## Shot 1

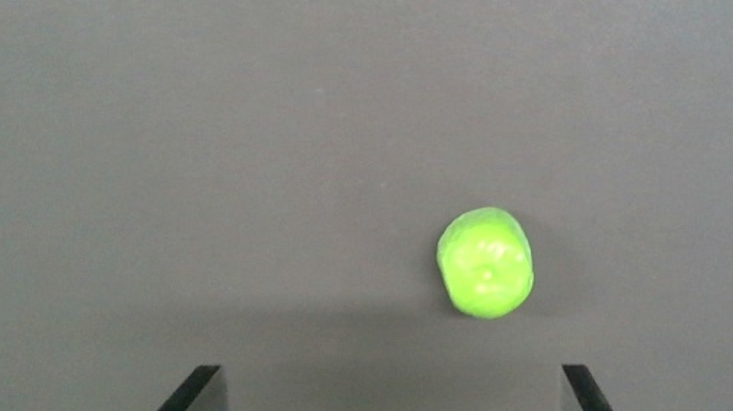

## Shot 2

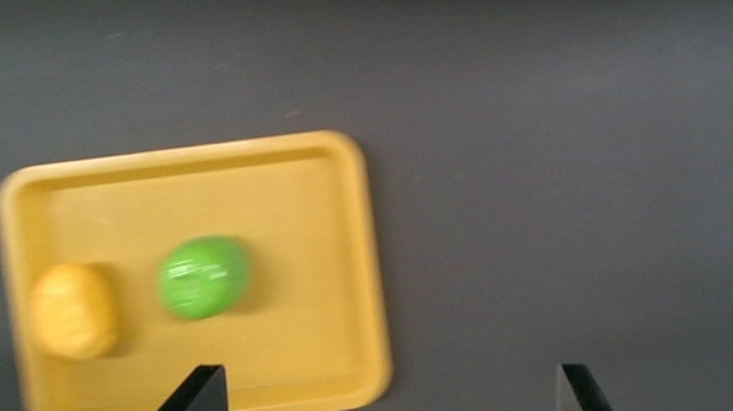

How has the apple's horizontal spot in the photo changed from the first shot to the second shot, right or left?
Left.

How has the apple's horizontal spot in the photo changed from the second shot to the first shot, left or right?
Right.

